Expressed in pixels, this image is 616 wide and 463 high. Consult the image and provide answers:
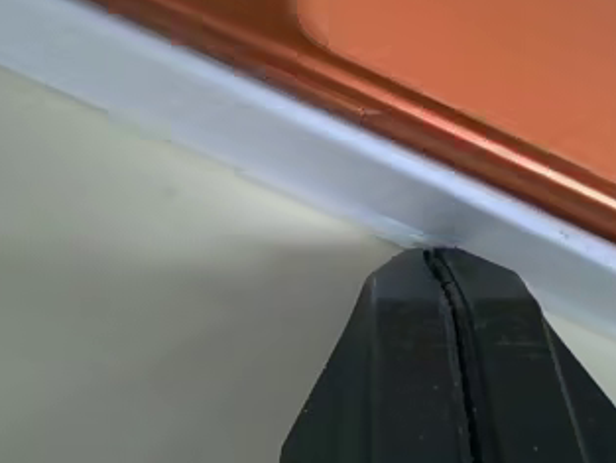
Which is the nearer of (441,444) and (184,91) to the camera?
(441,444)

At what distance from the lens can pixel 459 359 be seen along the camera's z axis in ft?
0.225

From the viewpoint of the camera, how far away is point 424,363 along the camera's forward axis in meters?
0.067

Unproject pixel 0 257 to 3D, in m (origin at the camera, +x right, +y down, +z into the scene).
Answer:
(-0.035, 0.003, 0.090)

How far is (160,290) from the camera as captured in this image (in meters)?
0.094

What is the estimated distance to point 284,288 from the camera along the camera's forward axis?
0.098m

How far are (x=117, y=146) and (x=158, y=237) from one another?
0.043ft

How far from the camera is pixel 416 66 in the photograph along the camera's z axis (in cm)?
8.7

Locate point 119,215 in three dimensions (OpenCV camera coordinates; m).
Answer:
(-0.023, -0.002, 0.096)

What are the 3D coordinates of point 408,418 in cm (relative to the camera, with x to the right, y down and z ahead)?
(0.8, 1.5, 6.1)

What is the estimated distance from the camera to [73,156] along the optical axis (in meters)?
0.097

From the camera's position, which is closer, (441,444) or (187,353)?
(441,444)

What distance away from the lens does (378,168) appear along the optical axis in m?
0.088

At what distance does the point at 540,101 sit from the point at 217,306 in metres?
0.046

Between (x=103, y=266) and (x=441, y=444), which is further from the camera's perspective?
(x=103, y=266)

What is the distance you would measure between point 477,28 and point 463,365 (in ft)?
0.141

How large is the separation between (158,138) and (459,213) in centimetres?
3.9

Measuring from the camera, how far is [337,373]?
2.76 inches

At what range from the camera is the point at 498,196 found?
8.7 centimetres

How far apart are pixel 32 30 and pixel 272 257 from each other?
0.128ft
